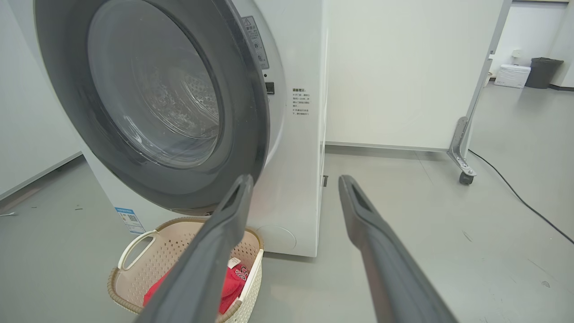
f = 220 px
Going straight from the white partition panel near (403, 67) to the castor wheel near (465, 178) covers 19.1 inches.
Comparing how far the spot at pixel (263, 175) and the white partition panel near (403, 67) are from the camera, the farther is the white partition panel near (403, 67).
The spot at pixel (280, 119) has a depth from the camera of 15.0 inches.
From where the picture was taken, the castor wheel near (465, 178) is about 32.4 inches away.
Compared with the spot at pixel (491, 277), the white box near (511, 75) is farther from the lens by 70.5 inches.
